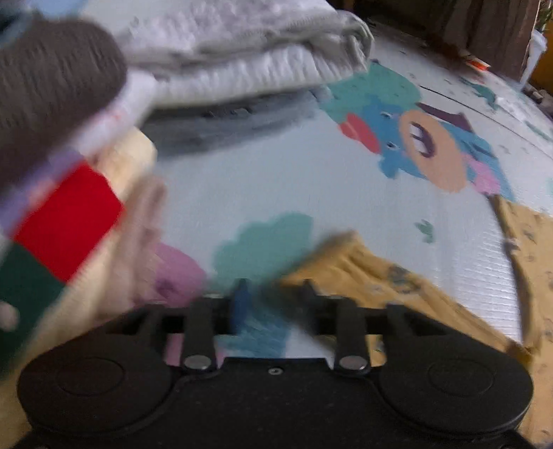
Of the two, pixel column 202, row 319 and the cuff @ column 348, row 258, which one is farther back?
The cuff @ column 348, row 258

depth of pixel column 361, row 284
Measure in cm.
Approx. 17.5 cm

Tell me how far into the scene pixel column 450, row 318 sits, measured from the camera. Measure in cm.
Approx. 16.3 cm

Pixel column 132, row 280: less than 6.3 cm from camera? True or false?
False

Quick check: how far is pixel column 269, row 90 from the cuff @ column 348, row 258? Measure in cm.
Approx. 14.1 cm

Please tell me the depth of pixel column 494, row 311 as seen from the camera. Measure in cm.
Approx. 16.7 cm

